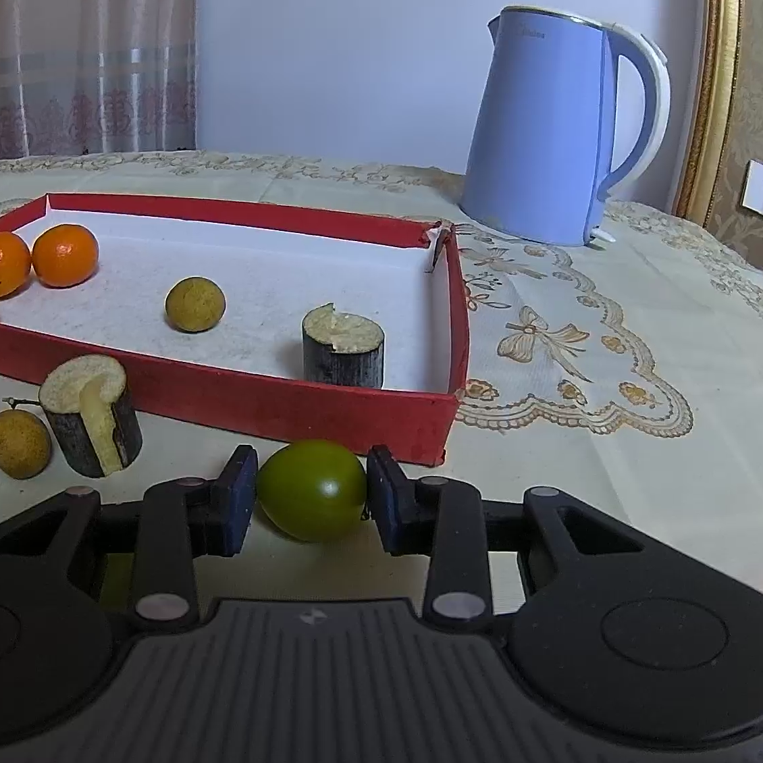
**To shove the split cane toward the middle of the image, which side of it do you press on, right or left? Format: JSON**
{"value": "left"}

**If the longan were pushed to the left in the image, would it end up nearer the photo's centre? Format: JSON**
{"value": "no"}

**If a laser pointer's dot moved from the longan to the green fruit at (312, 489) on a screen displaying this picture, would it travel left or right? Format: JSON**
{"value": "right"}

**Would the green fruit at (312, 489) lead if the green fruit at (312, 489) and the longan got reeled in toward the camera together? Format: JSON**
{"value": "yes"}

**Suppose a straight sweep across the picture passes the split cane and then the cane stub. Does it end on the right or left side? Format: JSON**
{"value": "right"}

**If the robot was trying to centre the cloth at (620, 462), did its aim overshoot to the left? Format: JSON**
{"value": "yes"}

